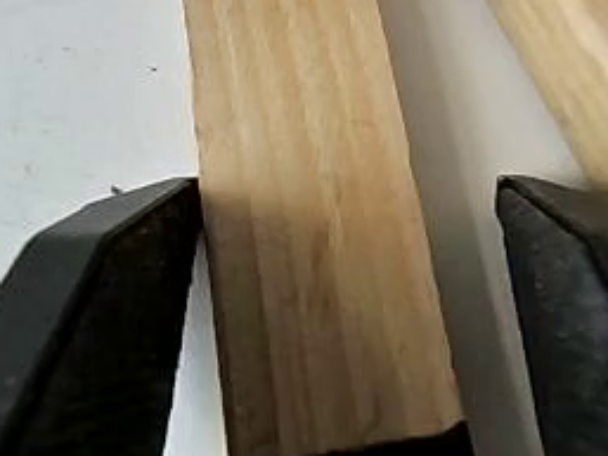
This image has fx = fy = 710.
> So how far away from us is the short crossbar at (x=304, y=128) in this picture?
9.7 centimeters
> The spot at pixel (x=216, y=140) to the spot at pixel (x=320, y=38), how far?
2.1 centimeters
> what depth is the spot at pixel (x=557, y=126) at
10.7 centimeters
